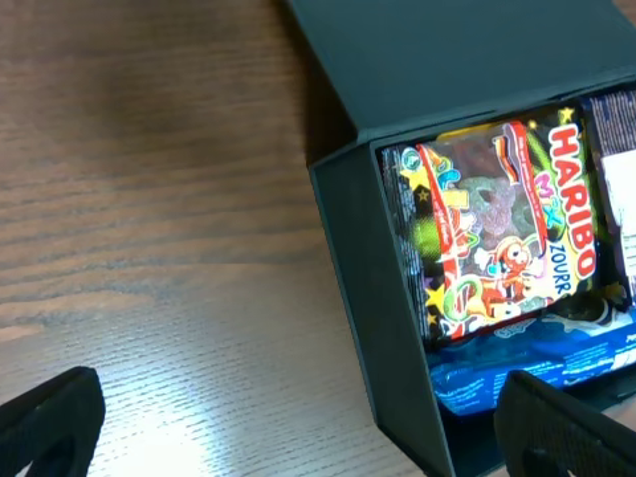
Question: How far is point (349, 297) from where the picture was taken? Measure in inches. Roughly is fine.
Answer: 11 inches

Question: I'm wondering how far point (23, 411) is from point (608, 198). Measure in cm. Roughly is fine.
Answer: 29 centimetres

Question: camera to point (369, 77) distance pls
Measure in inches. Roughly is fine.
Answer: 8 inches

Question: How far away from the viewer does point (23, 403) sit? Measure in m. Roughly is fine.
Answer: 0.07 metres

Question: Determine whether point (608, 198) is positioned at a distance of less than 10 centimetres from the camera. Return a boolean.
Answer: False

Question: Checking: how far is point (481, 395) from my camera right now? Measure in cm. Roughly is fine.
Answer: 24 centimetres

